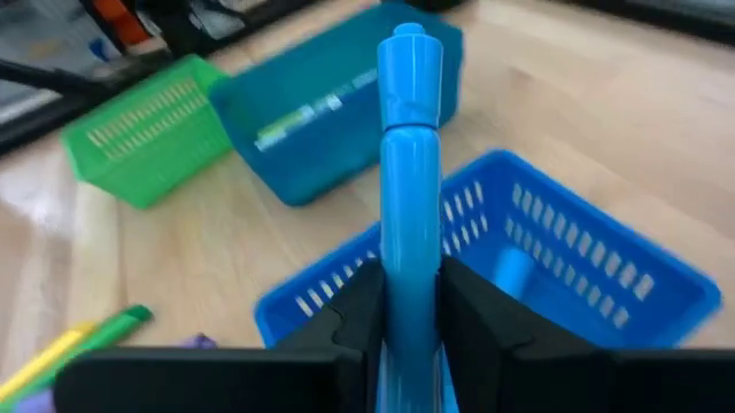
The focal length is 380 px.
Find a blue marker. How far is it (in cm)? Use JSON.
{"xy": [409, 52], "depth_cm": 10.0}
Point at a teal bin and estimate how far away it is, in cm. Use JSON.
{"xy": [296, 107], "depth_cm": 35.2}
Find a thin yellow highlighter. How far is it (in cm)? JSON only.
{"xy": [70, 339], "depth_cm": 24.7}
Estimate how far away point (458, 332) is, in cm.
8.2
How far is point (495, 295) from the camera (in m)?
0.080
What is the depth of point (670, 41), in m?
0.313
